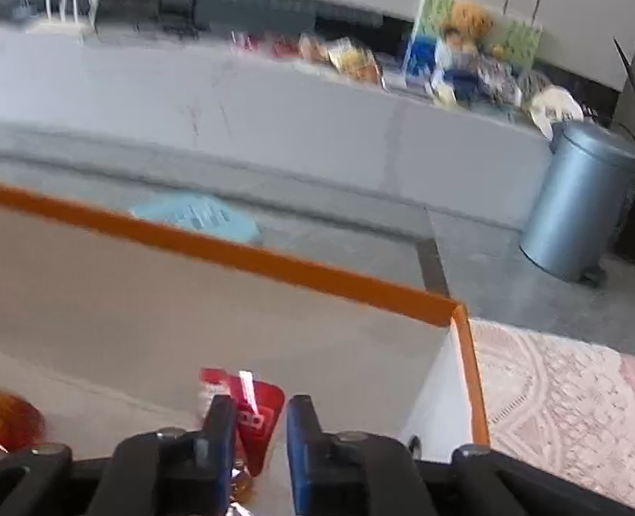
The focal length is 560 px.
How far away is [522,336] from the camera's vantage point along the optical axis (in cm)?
43.5

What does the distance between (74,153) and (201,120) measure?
0.37 m

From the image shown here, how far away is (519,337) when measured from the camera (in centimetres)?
43.4

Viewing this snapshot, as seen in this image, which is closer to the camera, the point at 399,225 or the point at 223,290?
the point at 223,290

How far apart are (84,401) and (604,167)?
1.39 m

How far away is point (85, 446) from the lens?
0.834 ft

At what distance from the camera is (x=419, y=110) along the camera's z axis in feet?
4.87

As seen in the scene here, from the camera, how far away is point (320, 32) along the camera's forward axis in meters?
1.66

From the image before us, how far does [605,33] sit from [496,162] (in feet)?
2.09

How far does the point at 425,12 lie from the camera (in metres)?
1.57

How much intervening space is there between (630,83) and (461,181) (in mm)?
753

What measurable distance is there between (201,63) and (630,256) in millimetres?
1479

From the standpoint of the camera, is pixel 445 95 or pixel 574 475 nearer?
pixel 574 475

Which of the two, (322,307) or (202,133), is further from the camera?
(202,133)

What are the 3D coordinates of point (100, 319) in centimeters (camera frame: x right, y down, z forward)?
(-10.4, 2.9, 25.8)

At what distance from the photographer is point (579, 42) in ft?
5.24

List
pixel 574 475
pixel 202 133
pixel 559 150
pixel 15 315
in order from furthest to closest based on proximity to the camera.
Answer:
pixel 202 133, pixel 559 150, pixel 574 475, pixel 15 315

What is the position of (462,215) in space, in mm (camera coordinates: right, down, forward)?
(431, -127, 1638)

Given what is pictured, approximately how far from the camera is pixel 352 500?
0.09 m

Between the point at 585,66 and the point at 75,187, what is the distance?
1589 millimetres

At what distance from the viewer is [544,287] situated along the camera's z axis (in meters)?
1.41

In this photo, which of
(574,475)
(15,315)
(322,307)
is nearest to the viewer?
(322,307)

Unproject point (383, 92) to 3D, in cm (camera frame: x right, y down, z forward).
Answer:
(18.3, -44.4, 146.9)
